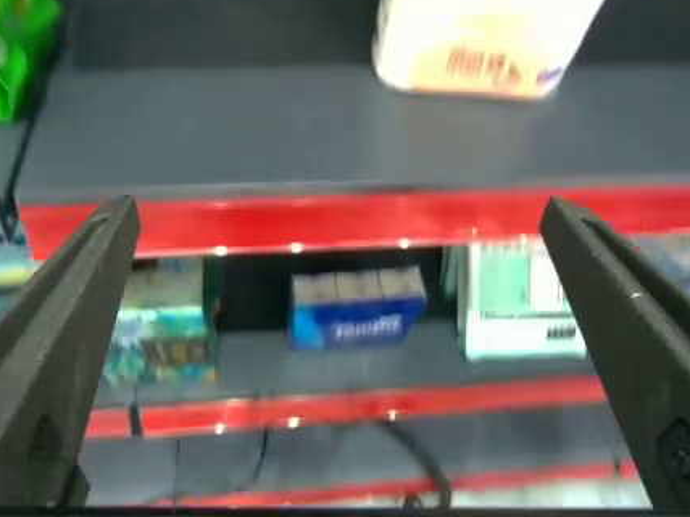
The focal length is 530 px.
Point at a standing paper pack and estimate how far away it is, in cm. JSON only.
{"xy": [498, 18], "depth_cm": 36.7}
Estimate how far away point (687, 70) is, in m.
0.458
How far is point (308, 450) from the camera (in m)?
1.002
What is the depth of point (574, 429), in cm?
108.8
